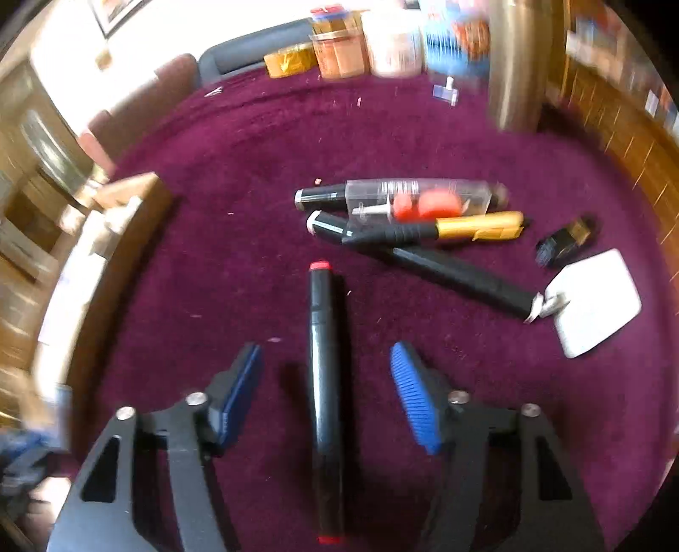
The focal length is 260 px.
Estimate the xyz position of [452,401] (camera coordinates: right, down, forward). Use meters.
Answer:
(0.042, 0.041, 0.073)

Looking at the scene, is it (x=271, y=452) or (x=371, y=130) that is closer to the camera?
(x=271, y=452)

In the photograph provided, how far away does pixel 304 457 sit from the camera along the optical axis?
0.107 metres

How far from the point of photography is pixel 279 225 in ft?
0.609

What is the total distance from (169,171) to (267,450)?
345 mm

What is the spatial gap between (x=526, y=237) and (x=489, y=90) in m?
0.190

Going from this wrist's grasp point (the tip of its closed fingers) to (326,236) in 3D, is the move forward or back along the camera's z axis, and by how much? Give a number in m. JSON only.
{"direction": "forward", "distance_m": 0.026}

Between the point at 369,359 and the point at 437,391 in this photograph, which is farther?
the point at 369,359

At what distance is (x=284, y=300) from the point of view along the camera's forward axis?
0.503 feet

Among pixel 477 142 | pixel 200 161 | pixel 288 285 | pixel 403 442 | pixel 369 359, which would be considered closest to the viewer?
pixel 403 442

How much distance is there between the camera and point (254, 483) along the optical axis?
10.3 cm

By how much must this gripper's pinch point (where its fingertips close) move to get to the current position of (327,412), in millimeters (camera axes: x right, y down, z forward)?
(0, 21, -26)

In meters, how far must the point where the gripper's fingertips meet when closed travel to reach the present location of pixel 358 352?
0.016

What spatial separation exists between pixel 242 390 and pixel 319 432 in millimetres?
40

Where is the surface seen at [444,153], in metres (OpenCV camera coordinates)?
(0.103, -0.110, 0.193)

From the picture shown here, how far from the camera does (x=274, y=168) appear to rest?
0.225m

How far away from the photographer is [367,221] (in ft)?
0.509

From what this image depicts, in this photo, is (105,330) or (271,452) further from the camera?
(105,330)

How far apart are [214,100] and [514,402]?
641 mm

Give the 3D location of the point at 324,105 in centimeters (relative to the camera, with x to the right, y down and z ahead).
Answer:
(-0.1, -22.2, 28.2)

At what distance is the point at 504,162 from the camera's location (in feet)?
0.576

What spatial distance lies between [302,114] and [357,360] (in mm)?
289

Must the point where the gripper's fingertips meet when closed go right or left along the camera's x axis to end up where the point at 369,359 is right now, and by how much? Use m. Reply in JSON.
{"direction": "right", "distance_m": 0.021}

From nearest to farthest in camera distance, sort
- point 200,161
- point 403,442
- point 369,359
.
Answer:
point 403,442, point 369,359, point 200,161

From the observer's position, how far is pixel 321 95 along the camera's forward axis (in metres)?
0.303

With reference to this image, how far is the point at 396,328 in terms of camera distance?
0.131 metres

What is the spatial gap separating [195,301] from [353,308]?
11.0 centimetres
